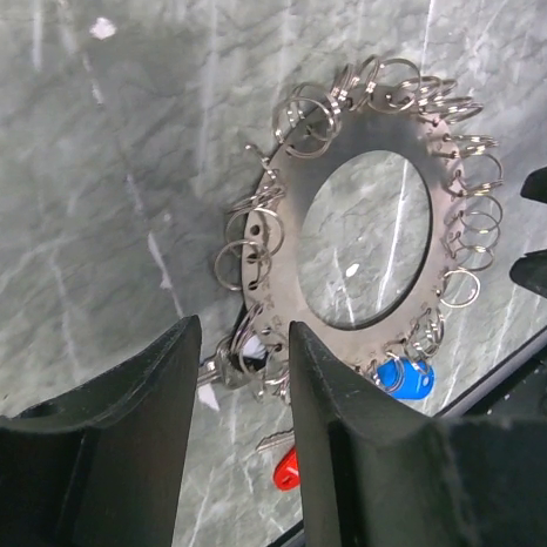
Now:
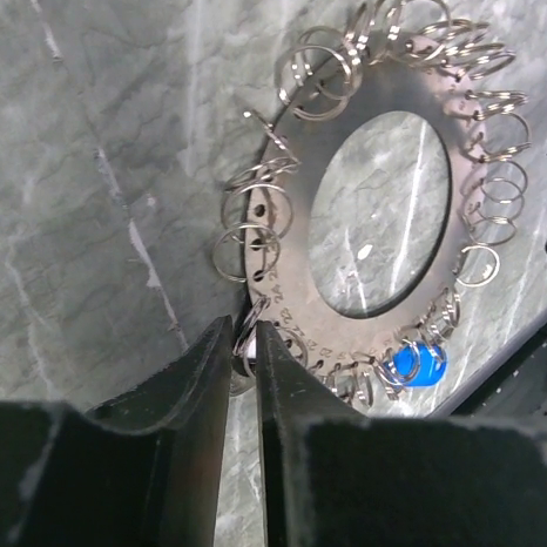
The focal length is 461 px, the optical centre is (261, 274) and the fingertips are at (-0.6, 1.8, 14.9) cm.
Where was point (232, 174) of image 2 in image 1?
[234, 199]
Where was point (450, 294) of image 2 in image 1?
[433, 313]
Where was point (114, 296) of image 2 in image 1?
[133, 293]
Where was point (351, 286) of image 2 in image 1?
[339, 300]
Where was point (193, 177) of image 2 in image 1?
[202, 199]
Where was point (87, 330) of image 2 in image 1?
[110, 320]
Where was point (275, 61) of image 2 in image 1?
[273, 107]
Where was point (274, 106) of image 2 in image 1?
[271, 143]
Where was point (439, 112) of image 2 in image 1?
[419, 151]
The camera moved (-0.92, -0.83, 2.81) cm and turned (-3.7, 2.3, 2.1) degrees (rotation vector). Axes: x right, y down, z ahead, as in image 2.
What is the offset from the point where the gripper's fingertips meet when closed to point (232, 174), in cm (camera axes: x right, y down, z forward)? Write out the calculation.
Same point in image 1: (234, 199)
Lens distortion: small
Without the rotation = (234, 199) rotated by (3.7, -2.3, -2.1) degrees = (212, 169)
Parallax in x = 212 - 232 = -20 px
Pixels from centre = 212 - 261 = -49 px
Depth = (focal length * move right - pixels from centre * move ahead) / parallax = (461 * (-0.92) - (-49) * 2.81) / (-20) = (-424.12 - (-137.69)) / (-20) = -286.43 / (-20) = 14.3 cm
Right of the camera = (x - centre x) * depth / focal length = (232 - 261) * 14.3 / 461 = -0.9 cm
Down from the camera = (y - centre y) * depth / focal length = (174 - 274) * 14.3 / 461 = -3.1 cm
Offset = (right, down, depth) - fingertips = (-0.9, -3.1, 14.3) - (-0.6, 1.8, 14.9) = (-0.3, -4.9, -0.6) cm
Between the fingers? no
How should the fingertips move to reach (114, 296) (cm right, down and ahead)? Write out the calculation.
Same point in image 1: (133, 293)
Lens distortion: small
Without the rotation = (133, 293) rotated by (3.7, -2.3, -2.1) degrees = (113, 268)
Parallax in y = 268 - 296 = -28 px
Pixels from centre = 268 - 274 = -6 px
Depth = (focal length * move down - pixels from centre * move ahead) / parallax = (461 * (-0.83) - (-6) * 2.81) / (-28) = (-382.63 - (-16.86)) / (-28) = -365.77 / (-28) = 13.1 cm
Right of the camera = (x - centre x) * depth / focal length = (114 - 261) * 13.1 / 461 = -4.2 cm
Down from the camera = (y - centre y) * depth / focal length = (296 - 274) * 13.1 / 461 = 0.6 cm
Offset = (right, down, depth) - fingertips = (-4.2, 0.6, 13.1) - (-0.6, 1.8, 14.9) = (-3.6, -1.2, -1.8) cm
Between the fingers? no
